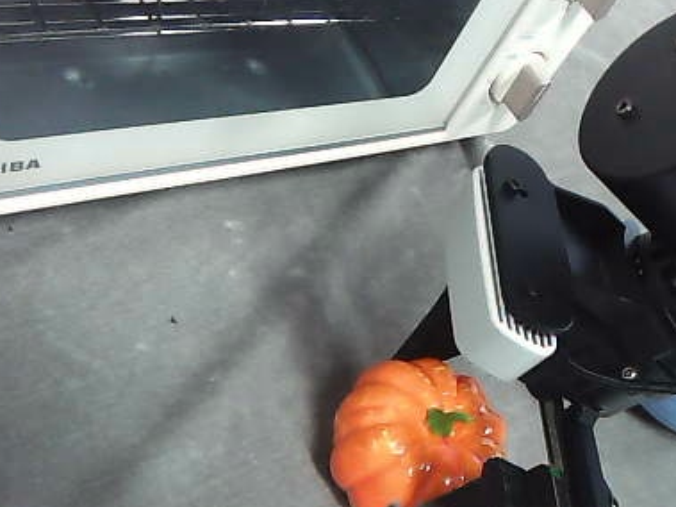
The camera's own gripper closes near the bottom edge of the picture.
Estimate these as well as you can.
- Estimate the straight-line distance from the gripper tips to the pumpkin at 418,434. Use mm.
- Straight-line range from the fingertips to the pumpkin at 418,434: 220mm.
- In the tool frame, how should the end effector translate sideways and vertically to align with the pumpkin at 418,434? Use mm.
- The alignment correction needed for the pumpkin at 418,434 in the gripper's own frame is 2mm right and 92mm down.
